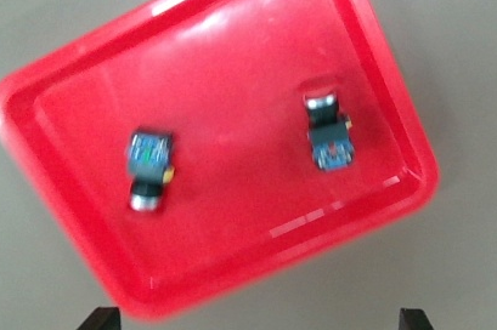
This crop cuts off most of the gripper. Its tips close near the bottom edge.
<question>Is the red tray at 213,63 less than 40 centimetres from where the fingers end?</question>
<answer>Yes</answer>
